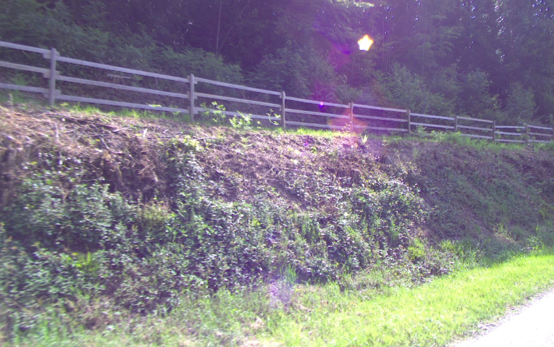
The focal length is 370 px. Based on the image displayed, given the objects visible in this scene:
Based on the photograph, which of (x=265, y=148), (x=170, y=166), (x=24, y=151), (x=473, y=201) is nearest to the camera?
(x=24, y=151)

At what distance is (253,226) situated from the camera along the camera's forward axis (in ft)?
20.7

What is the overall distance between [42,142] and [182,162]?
1975mm

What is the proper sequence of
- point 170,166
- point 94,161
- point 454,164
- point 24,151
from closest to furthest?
point 24,151 → point 94,161 → point 170,166 → point 454,164

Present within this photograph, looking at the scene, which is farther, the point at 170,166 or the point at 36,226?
the point at 170,166

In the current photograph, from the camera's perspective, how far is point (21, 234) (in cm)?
449

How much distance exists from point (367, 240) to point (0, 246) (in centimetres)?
595

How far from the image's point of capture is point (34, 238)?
4.48 m

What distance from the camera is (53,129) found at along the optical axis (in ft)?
18.3

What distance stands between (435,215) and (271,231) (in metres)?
5.04

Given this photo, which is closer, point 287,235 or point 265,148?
point 287,235

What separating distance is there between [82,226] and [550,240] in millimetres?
11406

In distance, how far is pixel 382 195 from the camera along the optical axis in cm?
891

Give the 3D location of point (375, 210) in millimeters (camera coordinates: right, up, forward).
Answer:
(2296, -830, 8493)

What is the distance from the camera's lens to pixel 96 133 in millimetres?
5972

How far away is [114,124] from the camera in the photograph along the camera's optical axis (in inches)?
252

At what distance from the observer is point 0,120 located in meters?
4.97

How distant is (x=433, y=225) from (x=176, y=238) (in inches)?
250

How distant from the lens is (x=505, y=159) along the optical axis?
14.2 meters

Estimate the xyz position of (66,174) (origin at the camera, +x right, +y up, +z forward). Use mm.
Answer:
(-2957, -11, 5271)

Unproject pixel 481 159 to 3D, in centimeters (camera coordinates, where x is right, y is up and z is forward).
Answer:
(723, 47, 1284)

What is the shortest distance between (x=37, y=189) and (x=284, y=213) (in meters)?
3.79
